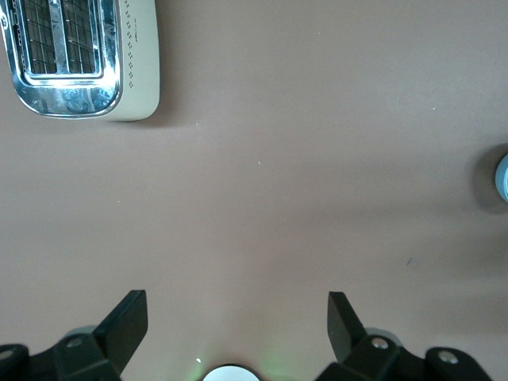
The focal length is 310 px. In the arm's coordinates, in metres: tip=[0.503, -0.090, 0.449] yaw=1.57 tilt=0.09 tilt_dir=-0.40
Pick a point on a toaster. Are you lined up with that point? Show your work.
Toaster: pixel (83, 55)
Where the gripper would land: (259, 186)
Offset right in the picture ≈ -0.243 m
Offset up in the picture ≈ 0.215 m
Picture right, in the arm's axes = (cos(yaw), sin(yaw)) = (cos(1.57), sin(1.57)) = (0.001, 1.000)
Picture up, in the arm's axes = (-sin(yaw), cos(yaw)) = (-1.000, 0.001)
Move = offset right * picture right + offset up * picture up = -0.243 * (0.001, 1.000) + 0.215 * (-1.000, 0.001) = (-0.215, -0.243) m
Goal = tip + move = (0.503, -0.090) + (-0.215, -0.243) = (0.288, -0.333) m
Distance to move = sqrt((-0.215)^2 + (-0.243)^2) = 0.324 m
Lined up (within 0.02 m)? 0.324 >= 0.02, so no
